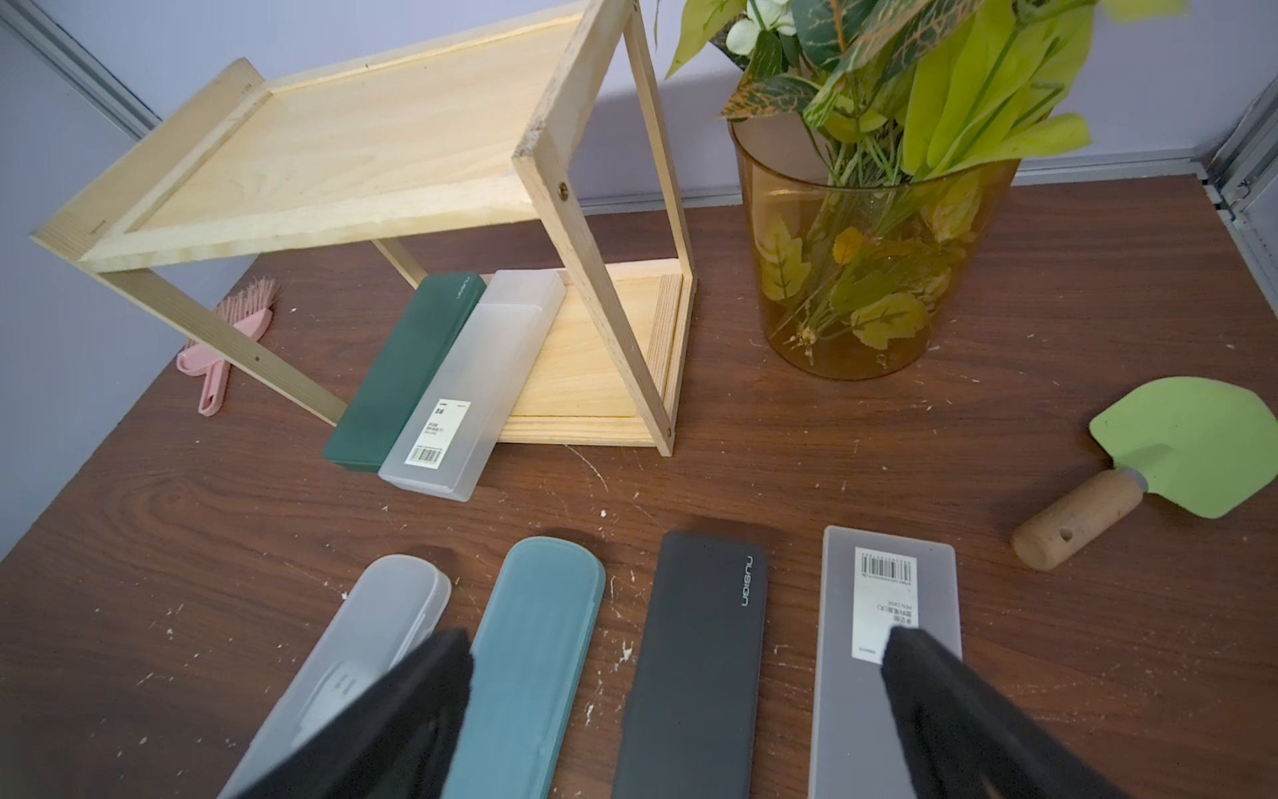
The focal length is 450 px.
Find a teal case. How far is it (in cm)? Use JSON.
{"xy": [530, 647], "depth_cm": 29.2}
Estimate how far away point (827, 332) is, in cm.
31.1
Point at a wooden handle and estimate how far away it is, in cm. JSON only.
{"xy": [1102, 501], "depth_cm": 24.9}
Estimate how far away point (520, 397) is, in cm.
40.5
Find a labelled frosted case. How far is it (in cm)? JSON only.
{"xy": [441, 451], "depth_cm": 35.7}
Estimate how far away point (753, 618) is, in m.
0.26
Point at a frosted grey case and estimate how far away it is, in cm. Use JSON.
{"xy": [858, 758], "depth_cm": 22.1}
